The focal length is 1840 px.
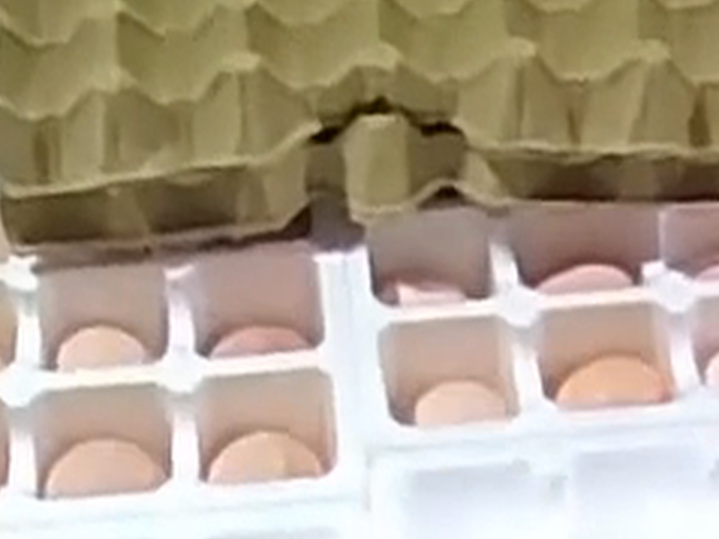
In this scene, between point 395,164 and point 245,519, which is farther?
point 395,164

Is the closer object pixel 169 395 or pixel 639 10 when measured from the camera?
pixel 169 395

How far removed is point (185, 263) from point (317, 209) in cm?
5.6

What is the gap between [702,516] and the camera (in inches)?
25.79

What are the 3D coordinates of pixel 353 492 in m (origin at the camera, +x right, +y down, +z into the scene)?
(-0.002, 0.076, 0.635)

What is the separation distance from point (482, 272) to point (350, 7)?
0.402 ft

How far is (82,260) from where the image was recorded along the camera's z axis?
722 mm

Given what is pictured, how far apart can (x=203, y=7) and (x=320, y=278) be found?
0.393 ft

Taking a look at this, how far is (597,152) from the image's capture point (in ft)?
2.346

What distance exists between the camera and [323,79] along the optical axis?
70.6cm

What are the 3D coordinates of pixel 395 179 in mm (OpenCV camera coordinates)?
(14, -36, 723)

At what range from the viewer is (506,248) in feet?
2.465

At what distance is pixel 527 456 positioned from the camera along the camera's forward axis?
25.24 inches

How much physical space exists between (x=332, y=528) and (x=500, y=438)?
6.8 cm

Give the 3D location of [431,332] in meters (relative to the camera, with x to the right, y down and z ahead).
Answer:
(0.028, 0.024, 0.703)

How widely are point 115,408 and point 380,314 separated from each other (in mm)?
106

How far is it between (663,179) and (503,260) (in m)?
0.076

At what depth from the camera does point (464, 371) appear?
2.318 ft

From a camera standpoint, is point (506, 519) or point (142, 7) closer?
point (506, 519)

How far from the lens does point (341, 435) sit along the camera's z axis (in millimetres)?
690

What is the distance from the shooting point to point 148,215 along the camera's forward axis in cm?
71.0
